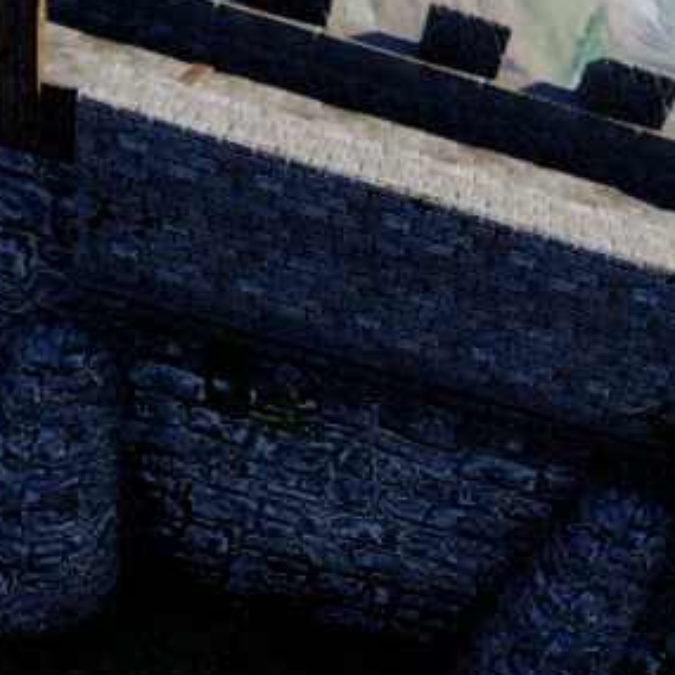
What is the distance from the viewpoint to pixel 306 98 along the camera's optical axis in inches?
471

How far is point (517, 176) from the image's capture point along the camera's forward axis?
1145cm

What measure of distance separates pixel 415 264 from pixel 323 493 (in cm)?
495

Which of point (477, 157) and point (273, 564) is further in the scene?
point (273, 564)

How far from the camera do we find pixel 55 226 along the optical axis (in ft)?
33.9

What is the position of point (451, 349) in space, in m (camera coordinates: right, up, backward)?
(1.47, -0.12, -9.56)

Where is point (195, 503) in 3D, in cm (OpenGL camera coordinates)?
(-214, -253, -1325)

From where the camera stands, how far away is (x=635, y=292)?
8.44 meters

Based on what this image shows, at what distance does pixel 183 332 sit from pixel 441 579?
6165mm

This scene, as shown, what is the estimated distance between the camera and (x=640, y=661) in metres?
12.0

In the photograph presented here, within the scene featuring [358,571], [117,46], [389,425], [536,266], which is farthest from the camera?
[358,571]

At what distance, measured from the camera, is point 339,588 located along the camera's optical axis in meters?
13.9

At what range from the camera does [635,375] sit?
9.18m

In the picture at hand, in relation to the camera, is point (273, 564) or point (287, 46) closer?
point (287, 46)

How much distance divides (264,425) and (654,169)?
7.41 m

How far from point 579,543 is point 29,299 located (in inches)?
330

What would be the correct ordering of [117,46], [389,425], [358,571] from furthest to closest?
1. [358,571]
2. [117,46]
3. [389,425]

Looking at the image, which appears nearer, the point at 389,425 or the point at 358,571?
the point at 389,425

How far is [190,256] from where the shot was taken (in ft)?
31.3

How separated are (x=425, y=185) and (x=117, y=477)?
6992mm

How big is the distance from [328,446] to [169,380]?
2.49 meters

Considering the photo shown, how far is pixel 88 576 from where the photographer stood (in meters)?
13.0

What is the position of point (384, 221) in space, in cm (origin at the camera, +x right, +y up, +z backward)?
(57, 135, -862)
